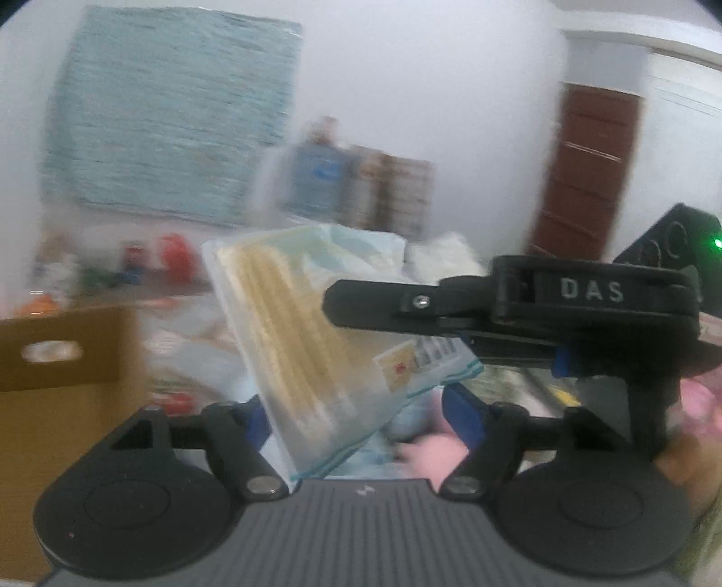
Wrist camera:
need distance pixel (x=603, y=107) to the teal cloth located at (x=167, y=118)
Report lengths in metres. A rough figure will do. Return JSON.
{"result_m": 3.0}
Tell me the distance from the camera to the teal cloth located at (x=167, y=118). Report lengths in metres. A rough figure will do. Return JSON.
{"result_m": 1.3}
Give the depth of pixel (x=534, y=73) relative to the camera. Report lengths in metres. A rough figure will do. Return JSON.
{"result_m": 2.0}
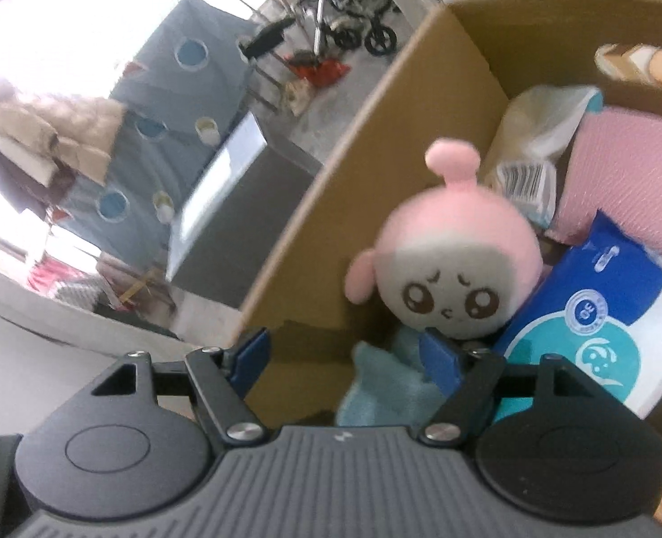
need distance pixel (x=272, y=1) to the pink plush toy located at (x=460, y=269)
Report lengths in metres. A rough figure will do. Return JSON.
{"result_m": 2.4}
Tell me the distance from the camera to pixel (x=335, y=336). Report lengths in metres. A rough figure will do. Return JSON.
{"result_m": 0.2}
Give the depth of pixel (x=149, y=237) relative to the camera. Report lengths in metres. A rough figure will do. Return JSON.
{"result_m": 2.1}
